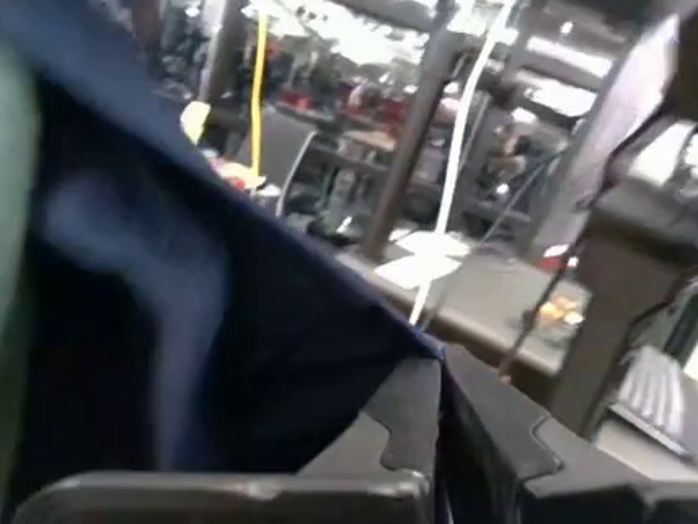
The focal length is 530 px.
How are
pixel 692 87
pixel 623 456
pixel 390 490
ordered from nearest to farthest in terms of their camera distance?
pixel 390 490
pixel 692 87
pixel 623 456

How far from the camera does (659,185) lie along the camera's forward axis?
0.33m

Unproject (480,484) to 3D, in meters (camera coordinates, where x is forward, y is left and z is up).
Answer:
(0.070, -0.018, -0.030)

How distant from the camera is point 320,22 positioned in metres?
3.03

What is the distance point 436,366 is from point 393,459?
34mm

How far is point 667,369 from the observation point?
104.8 cm

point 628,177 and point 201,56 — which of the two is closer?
point 628,177

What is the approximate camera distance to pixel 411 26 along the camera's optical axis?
2.98m

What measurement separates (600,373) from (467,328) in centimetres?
41.1

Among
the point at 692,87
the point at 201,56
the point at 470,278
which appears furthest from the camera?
the point at 201,56

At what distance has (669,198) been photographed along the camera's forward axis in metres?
0.33

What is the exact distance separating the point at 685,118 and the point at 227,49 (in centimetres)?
298.5

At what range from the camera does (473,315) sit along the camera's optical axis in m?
0.81

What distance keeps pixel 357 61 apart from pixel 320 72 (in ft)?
0.74

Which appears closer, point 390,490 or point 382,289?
point 390,490

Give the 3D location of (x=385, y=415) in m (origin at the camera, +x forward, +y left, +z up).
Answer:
(0.073, -0.005, -0.021)

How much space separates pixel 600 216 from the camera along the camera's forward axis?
349mm

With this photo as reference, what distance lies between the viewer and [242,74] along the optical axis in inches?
119.06

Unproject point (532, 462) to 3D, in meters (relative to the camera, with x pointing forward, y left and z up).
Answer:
(0.059, -0.021, -0.023)

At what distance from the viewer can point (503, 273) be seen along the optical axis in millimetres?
1071

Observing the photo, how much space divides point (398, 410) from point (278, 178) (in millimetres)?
2747

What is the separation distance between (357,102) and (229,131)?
0.77m

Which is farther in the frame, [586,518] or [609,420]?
[609,420]
